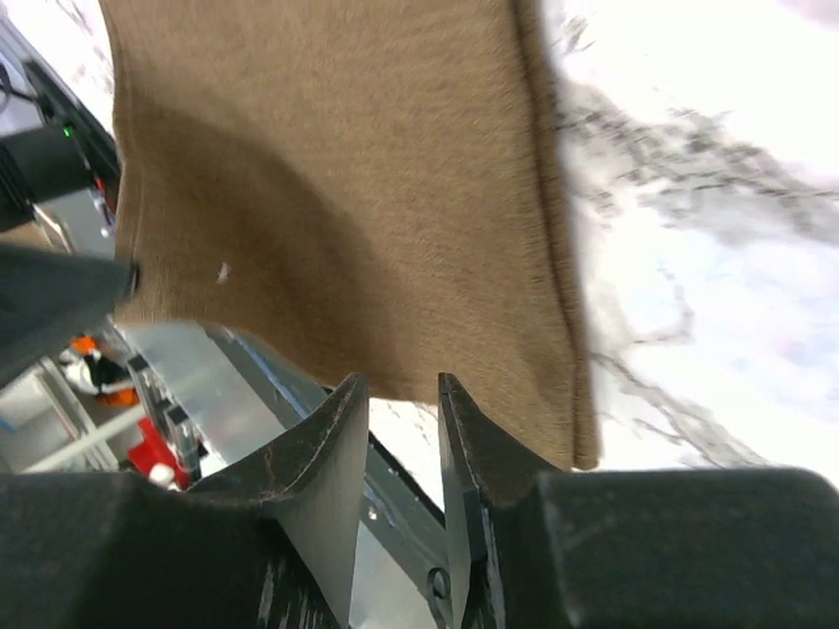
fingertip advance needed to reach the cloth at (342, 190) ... 10.6 centimetres
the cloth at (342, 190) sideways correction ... Left 2.8 centimetres
